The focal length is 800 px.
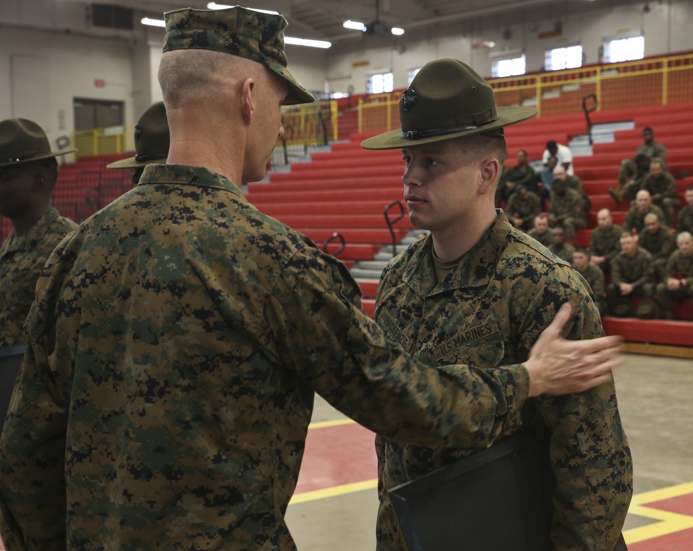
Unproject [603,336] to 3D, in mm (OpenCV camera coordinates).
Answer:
(547, 130, 1706)

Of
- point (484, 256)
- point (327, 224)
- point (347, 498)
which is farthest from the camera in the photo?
point (327, 224)

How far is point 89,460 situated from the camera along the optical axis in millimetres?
1364

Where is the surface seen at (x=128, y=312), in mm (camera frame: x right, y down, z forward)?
(-359, 61, 1318)

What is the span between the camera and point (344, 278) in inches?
53.9

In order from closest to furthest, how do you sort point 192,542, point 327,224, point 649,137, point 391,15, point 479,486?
1. point 192,542
2. point 479,486
3. point 649,137
4. point 327,224
5. point 391,15

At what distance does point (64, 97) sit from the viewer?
23234mm

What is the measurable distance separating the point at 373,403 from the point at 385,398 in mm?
23

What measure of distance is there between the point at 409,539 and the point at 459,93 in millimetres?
1076

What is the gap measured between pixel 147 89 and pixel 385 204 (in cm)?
1304

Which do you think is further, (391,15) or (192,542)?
(391,15)

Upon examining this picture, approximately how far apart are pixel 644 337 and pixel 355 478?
17.3 ft

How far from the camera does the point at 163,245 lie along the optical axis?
4.29 ft

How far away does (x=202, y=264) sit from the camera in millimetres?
1282

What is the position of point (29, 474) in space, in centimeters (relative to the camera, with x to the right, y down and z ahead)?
(-59, 37, 148)

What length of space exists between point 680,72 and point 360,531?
15514 mm

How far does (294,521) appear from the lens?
3.96 metres

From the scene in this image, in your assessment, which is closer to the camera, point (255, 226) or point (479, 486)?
point (255, 226)

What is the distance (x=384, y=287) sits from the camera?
2.18 meters

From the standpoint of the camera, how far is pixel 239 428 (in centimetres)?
130

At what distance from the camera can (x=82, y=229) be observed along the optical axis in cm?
143

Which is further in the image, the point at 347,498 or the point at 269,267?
the point at 347,498

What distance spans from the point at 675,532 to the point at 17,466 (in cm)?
320
